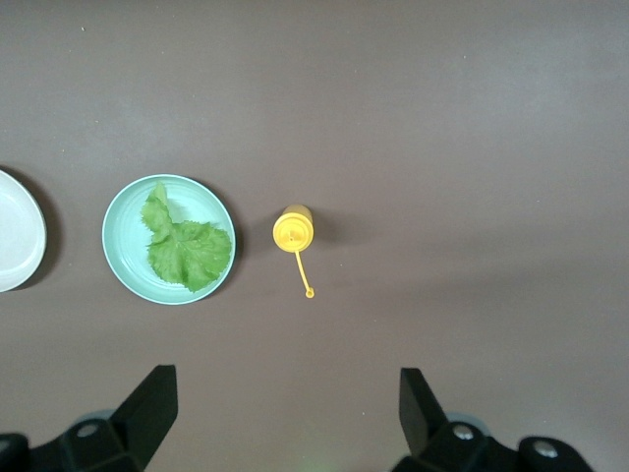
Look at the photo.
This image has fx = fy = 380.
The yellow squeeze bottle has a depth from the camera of 0.438 metres.
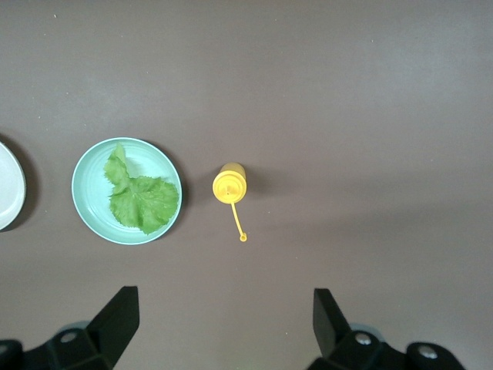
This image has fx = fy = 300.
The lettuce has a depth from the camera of 0.550 metres.
